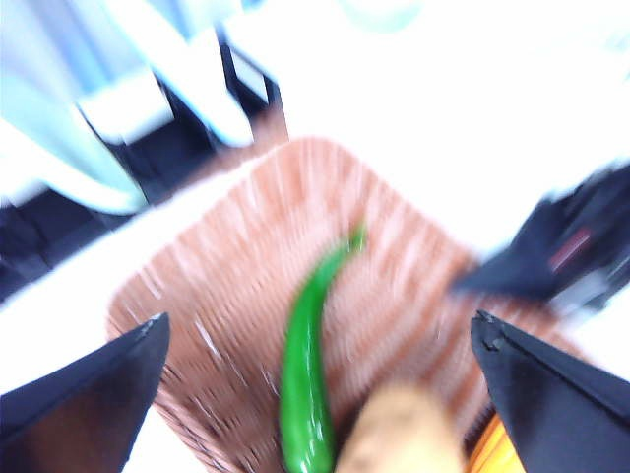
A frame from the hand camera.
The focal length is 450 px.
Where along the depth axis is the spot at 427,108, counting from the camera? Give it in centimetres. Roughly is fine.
59 cm.
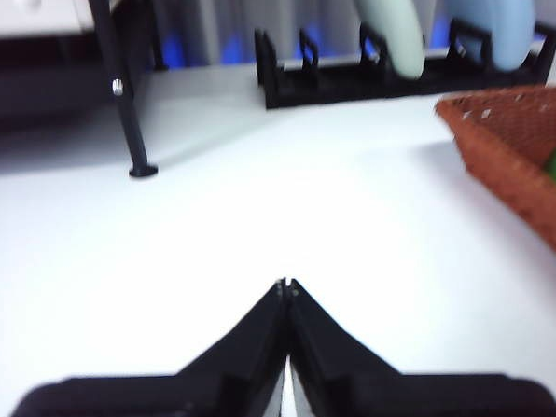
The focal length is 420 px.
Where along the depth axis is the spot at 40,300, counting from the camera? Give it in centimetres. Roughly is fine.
30 cm.
